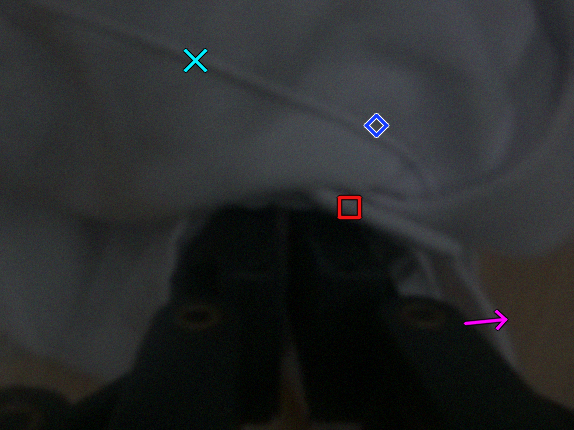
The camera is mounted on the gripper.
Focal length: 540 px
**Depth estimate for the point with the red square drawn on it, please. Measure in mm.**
74

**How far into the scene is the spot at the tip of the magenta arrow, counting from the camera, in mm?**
144

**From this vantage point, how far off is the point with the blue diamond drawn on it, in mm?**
76

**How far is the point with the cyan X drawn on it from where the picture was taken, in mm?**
69

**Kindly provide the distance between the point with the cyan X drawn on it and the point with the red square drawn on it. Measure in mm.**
28

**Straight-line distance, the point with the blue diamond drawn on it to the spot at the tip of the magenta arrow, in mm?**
91

